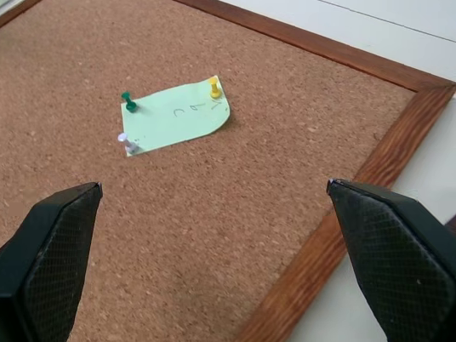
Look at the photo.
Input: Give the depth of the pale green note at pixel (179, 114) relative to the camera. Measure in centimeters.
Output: 23.5cm
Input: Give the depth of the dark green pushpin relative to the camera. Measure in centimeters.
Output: 24.2cm
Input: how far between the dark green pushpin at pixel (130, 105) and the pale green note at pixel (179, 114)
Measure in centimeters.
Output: 3.7cm
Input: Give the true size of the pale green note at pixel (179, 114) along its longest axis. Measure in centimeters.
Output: 7.5cm
